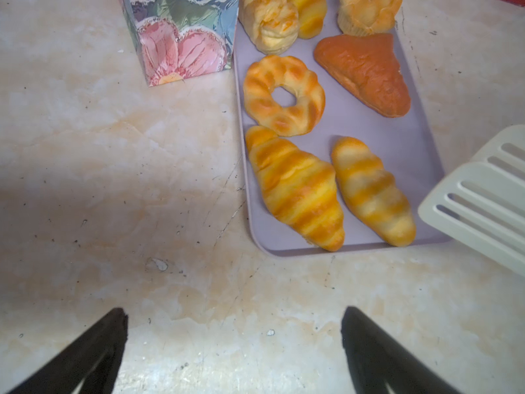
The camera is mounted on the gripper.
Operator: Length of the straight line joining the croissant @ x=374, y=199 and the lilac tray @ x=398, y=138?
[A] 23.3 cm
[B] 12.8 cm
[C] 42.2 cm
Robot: [B] 12.8 cm
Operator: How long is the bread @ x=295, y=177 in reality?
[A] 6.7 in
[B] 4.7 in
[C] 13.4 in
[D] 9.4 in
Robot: [B] 4.7 in
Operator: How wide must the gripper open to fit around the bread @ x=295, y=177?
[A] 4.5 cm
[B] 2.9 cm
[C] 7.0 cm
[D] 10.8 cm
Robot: [C] 7.0 cm
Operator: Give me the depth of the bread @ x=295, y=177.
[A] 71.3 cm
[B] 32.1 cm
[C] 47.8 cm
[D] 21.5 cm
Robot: [D] 21.5 cm
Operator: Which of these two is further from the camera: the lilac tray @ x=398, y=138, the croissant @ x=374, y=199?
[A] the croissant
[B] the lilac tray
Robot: [B] the lilac tray
